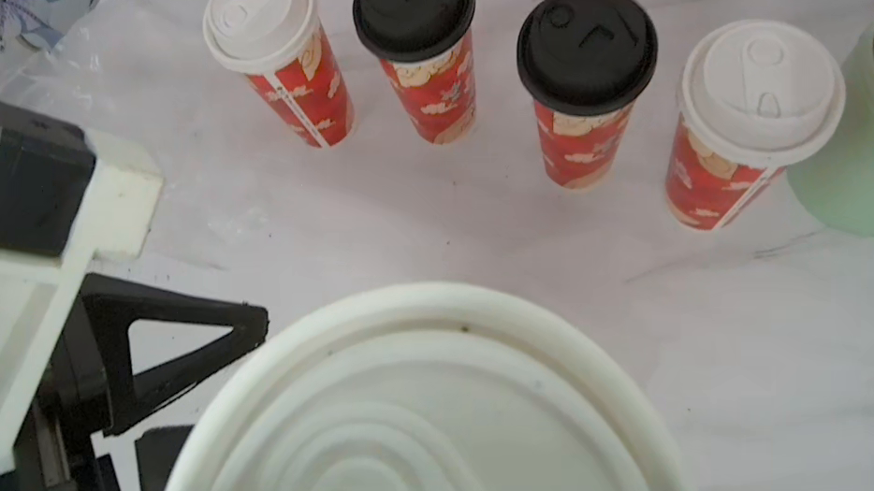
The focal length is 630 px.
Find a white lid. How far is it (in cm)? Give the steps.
Pixel: (763, 93)
Opposite edges: (741, 163), (783, 23)
Size in the image = √((783 - 741)² + (163 - 23)²) = 146 px
Real size ≈ 8.5 cm
Depth = focal length × real size / size in the image = 630 × 8.5 / 146 = 36.7 cm
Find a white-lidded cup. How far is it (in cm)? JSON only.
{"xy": [264, 27], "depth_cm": 45.1}
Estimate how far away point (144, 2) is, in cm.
72.7
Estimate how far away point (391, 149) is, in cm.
60.1
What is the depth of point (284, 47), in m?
0.454
